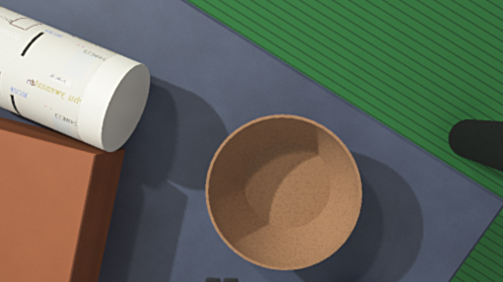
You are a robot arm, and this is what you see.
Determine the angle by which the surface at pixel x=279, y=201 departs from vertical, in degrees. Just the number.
90
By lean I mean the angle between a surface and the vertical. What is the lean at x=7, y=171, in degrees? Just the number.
90
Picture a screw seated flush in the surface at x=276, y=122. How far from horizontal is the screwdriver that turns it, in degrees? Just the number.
22
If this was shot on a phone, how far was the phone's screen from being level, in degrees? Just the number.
10
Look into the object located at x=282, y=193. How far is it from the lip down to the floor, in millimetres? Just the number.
31
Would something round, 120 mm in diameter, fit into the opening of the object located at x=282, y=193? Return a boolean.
false
